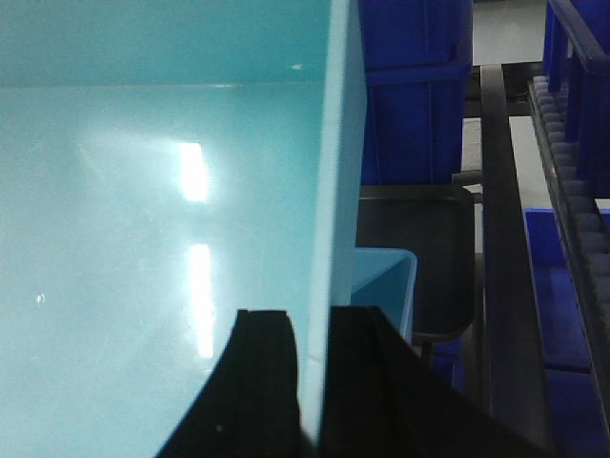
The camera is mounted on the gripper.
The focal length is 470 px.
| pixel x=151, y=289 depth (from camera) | 217 mm |
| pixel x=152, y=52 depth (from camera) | 231 mm |
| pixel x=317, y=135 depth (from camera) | 227 mm |
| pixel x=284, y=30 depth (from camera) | 214 mm |
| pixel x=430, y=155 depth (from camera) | 609 mm |
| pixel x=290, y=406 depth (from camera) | 83 mm |
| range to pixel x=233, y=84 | 240 mm |
